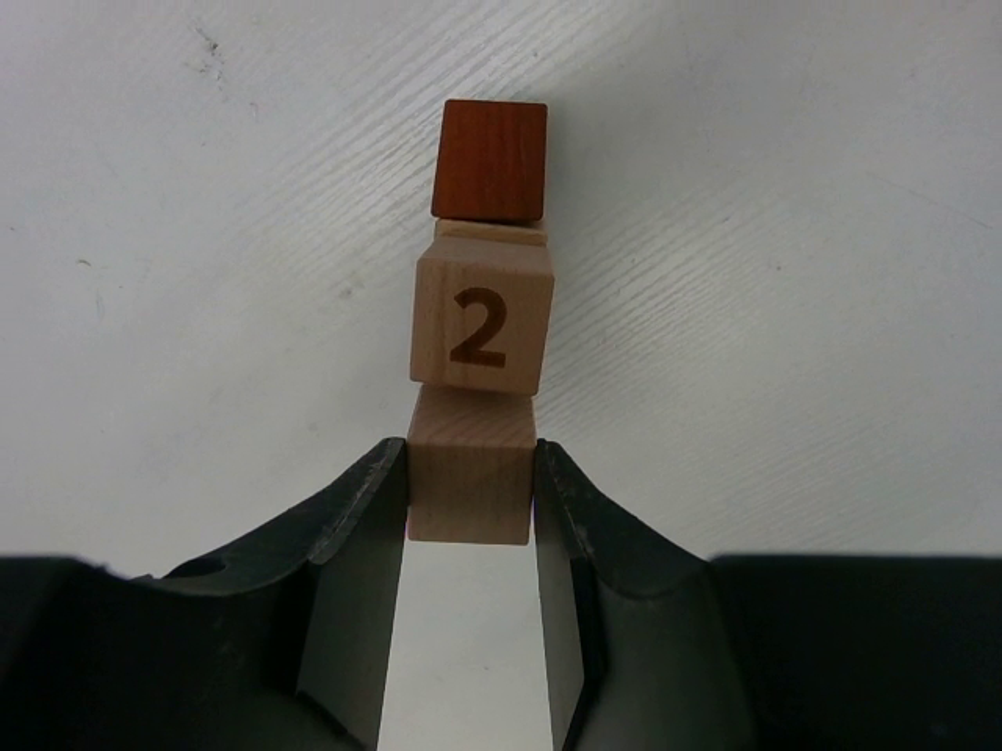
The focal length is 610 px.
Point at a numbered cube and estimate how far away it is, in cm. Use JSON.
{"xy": [486, 293], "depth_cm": 13.3}
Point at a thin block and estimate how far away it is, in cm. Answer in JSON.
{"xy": [492, 147], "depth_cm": 16.7}
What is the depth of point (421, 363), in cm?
14.0
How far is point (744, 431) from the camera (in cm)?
24.1
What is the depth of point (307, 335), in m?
0.236
